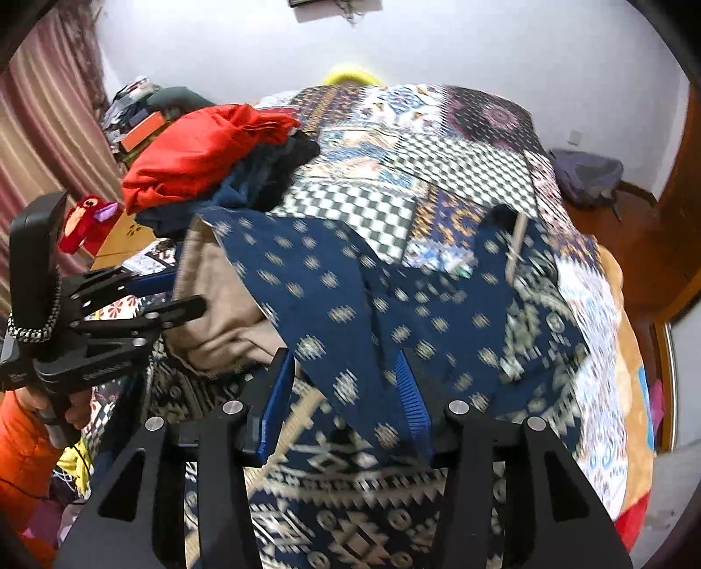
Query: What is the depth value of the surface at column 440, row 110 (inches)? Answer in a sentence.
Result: From the viewpoint of this photo, the surface at column 440, row 110 is 18.9in away.
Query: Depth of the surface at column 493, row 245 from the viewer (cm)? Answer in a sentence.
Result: The z-distance from the camera to the surface at column 493, row 245 is 19.5cm.
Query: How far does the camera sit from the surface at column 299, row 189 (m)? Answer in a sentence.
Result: The depth of the surface at column 299, row 189 is 0.381m.
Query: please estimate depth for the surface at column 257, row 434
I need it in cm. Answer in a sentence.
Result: The distance from the camera to the surface at column 257, row 434 is 6.6cm.
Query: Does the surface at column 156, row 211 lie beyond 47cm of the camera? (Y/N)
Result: N
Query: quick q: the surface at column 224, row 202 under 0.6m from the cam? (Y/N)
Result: Y
